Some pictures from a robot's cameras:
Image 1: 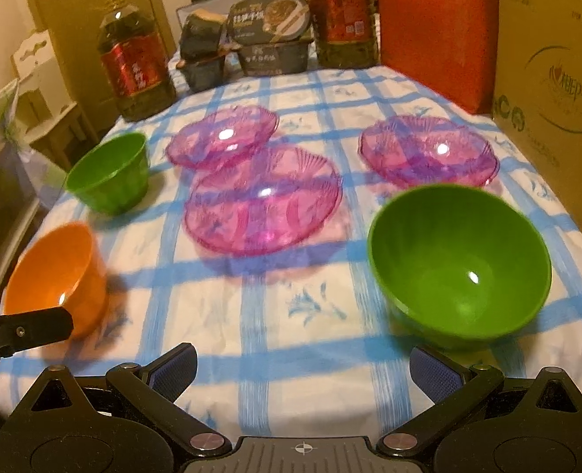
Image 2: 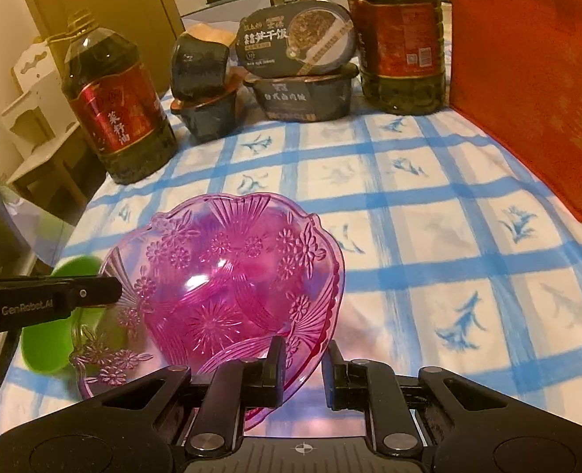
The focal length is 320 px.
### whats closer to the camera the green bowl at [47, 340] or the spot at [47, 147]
The green bowl at [47, 340] sits closer.

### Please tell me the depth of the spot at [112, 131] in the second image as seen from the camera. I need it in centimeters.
About 50.8cm from the camera.

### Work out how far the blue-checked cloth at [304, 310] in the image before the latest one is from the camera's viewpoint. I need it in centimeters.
It's roughly 30.1cm from the lens.

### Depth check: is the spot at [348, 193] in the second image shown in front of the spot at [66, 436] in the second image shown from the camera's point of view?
No

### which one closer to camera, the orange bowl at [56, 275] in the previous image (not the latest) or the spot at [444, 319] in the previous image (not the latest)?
Closer: the spot at [444, 319] in the previous image (not the latest)

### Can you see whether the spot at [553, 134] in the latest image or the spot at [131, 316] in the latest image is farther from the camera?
The spot at [553, 134] in the latest image, by depth.

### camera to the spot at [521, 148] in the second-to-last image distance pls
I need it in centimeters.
The spot at [521, 148] in the second-to-last image sits about 42.3cm away.

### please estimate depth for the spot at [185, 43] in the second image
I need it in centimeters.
46.7cm.

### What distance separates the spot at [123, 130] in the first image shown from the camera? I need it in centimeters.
Maybe 72.2cm.

